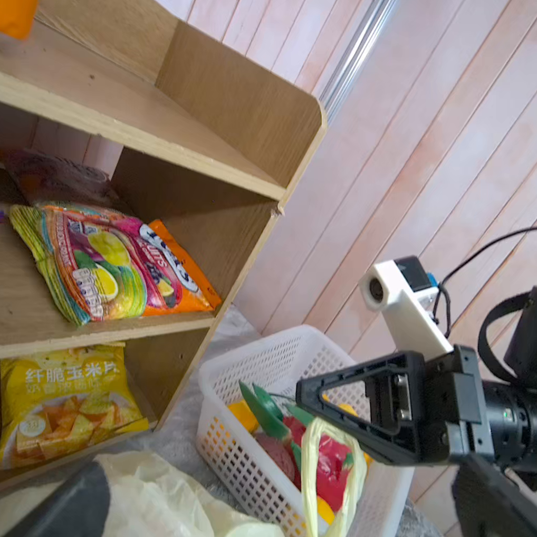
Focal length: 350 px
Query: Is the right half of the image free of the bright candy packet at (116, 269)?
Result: yes
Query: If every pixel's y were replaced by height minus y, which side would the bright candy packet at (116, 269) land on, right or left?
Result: left
